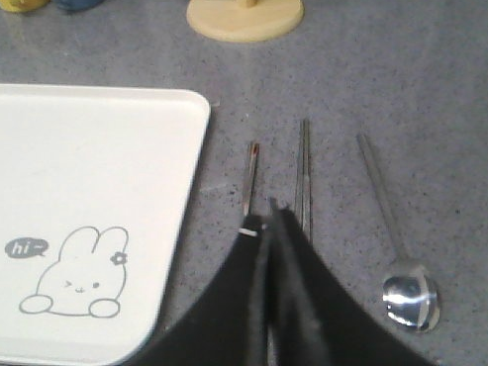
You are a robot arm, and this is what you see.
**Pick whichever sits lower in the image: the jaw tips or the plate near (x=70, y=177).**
the jaw tips

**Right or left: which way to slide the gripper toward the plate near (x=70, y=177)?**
left

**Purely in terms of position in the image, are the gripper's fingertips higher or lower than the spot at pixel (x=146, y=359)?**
higher

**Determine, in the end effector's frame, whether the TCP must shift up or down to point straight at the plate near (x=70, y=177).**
down

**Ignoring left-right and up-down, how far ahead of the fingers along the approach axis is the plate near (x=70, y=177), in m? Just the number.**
0.268

